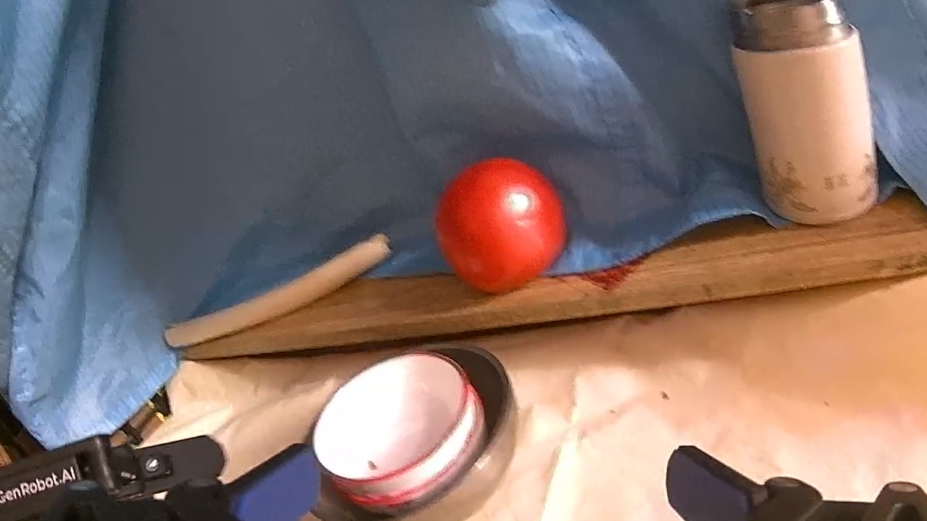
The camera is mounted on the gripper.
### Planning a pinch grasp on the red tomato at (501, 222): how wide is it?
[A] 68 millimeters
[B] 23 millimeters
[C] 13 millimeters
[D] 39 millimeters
[A]

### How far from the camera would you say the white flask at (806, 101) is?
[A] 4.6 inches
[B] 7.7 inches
[B]

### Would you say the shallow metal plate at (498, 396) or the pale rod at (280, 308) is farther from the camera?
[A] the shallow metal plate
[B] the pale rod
[B]

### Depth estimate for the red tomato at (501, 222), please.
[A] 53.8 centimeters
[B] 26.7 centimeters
[B]

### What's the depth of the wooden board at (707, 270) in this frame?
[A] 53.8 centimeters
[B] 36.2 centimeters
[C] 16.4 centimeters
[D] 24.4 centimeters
[D]

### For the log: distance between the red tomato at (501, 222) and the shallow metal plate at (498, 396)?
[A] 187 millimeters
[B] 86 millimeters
[B]

